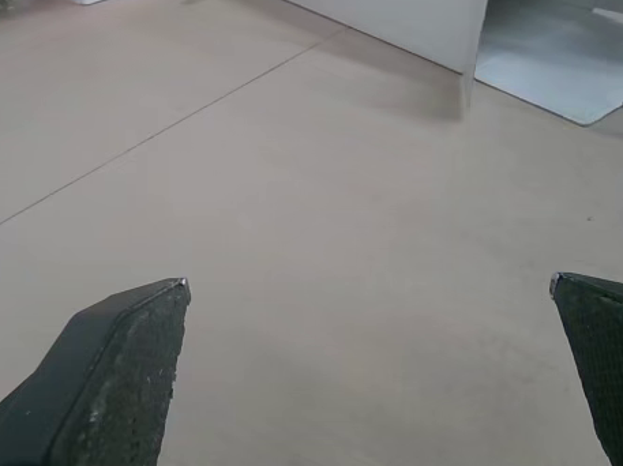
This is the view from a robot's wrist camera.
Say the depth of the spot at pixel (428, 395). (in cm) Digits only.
16.1
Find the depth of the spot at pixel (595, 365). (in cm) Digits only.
8.4
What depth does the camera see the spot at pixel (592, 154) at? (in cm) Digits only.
26.8
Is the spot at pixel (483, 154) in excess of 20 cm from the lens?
Yes.
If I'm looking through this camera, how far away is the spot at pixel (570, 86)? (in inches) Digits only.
12.7
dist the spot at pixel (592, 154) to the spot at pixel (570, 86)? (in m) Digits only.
0.076
